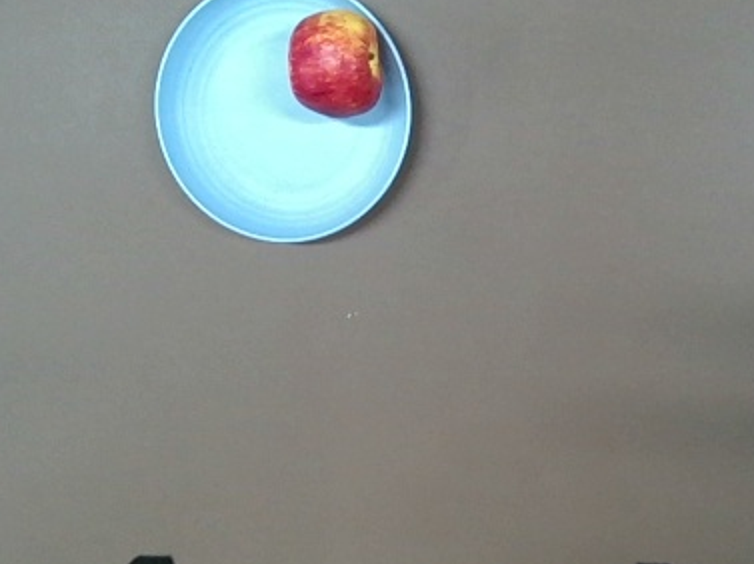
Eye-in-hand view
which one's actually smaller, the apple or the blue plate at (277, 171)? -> The apple.
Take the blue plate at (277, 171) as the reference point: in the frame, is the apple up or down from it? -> Up.
